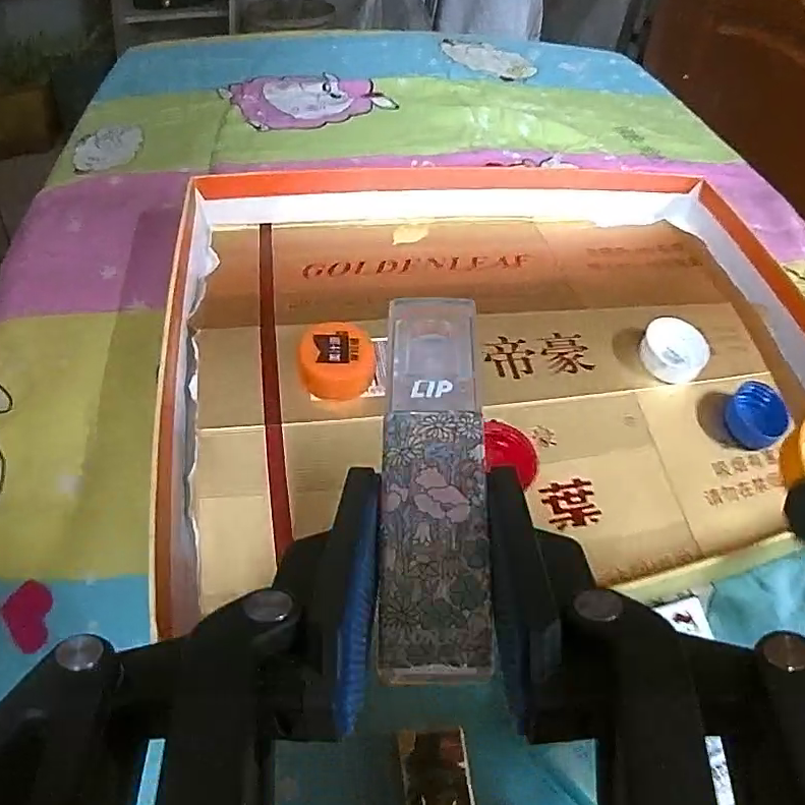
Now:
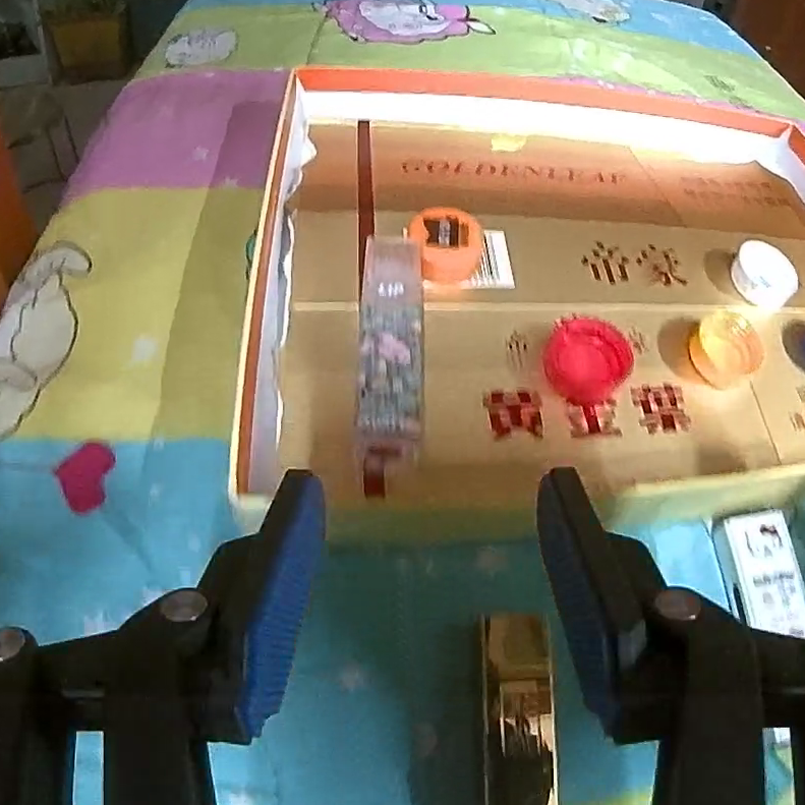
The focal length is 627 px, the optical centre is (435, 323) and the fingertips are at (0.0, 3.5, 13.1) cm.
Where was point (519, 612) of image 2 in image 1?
[438, 722]
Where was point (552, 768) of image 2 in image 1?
out of view
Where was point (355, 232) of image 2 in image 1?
[257, 349]
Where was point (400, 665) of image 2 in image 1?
[329, 777]
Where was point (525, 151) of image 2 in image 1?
[428, 240]
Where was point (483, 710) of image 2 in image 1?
out of view
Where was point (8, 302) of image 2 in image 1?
out of view
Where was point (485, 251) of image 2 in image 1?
[378, 363]
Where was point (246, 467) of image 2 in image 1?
[168, 605]
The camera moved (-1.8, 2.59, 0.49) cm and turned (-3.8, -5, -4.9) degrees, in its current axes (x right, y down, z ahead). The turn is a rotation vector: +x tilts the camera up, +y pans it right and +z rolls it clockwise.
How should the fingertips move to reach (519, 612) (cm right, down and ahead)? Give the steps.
In image 1: (438, 722)
Lens distortion: too large to triangulate
Estimated depth: about 16.3 cm
Right of the camera: about 2.4 cm
Down from the camera: about 8.2 cm
From the fingertips = (right, down, depth) - fingertips = (2.4, 8.2, 16.3) - (0.0, 3.5, 13.1) = (2.4, 4.7, 3.2) cm
Would closing now pinch that exact spot? no
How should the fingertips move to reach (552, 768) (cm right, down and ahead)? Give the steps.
In image 1: out of view, so can't triangulate
Estimated depth: about 12.1 cm
Right of the camera: about 2.8 cm
Down from the camera: about 10.7 cm
From the fingertips = (right, down, depth) - fingertips = (2.8, 10.7, 12.1) - (0.0, 3.5, 13.1) = (2.8, 7.2, -1.0) cm
Would closing now pinch that exact spot? no
